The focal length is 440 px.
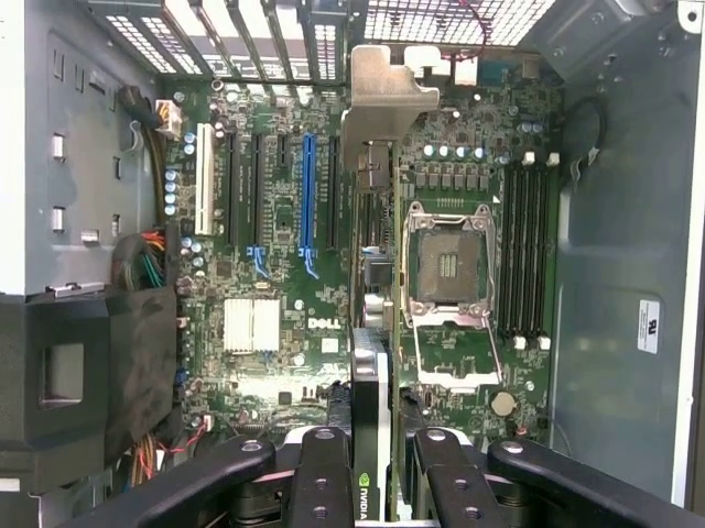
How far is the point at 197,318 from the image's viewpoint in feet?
1.156

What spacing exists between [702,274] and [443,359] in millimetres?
192

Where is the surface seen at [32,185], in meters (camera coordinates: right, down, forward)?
(-0.156, -0.041, 0.210)

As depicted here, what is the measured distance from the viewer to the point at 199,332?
0.353 meters

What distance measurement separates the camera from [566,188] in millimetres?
350

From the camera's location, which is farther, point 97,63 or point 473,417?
point 473,417

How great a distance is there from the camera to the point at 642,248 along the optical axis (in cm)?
25.6

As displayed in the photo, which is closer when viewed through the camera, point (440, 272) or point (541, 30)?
point (541, 30)

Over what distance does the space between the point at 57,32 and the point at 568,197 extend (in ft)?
1.174

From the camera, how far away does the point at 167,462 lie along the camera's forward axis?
12.83 inches

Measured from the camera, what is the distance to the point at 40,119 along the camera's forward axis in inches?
8.47

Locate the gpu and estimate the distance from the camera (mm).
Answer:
[373,364], 138 mm

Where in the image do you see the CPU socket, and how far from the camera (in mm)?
(448, 265), 356 mm

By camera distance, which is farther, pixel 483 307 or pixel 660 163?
pixel 483 307

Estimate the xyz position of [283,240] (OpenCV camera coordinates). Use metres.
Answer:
(-0.055, -0.023, 0.351)

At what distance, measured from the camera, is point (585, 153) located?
1.065ft

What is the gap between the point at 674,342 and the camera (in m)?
0.224

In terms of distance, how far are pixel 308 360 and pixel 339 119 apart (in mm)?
198

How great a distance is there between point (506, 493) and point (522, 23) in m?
0.295

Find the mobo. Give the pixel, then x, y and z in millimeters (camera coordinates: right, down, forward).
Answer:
(277, 220), at (-60, -39, 351)
